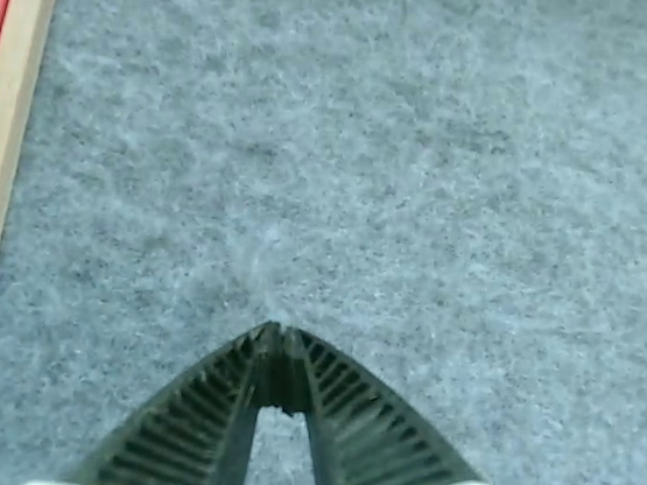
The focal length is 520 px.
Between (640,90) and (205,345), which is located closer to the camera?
(205,345)

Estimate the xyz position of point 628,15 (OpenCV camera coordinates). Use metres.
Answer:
(0.126, -0.094, 0.219)

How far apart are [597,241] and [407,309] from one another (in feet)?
0.24

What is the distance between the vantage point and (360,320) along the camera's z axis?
159mm

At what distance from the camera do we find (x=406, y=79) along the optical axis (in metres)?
0.19

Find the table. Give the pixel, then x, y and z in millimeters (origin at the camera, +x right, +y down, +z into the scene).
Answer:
(456, 133), at (47, -38, 185)

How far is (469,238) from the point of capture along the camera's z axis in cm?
17.4

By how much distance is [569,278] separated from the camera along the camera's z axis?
174mm

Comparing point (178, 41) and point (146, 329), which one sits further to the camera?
point (178, 41)

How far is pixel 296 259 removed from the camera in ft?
0.53

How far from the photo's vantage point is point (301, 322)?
0.15m

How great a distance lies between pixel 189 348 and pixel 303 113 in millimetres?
85

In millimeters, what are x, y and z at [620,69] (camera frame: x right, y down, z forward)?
(117, -68, 208)

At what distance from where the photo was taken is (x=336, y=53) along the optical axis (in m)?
0.19

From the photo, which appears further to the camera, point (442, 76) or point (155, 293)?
point (442, 76)

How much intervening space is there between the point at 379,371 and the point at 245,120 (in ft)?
0.30

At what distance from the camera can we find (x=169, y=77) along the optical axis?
0.17 metres

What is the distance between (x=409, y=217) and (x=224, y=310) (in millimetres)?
67
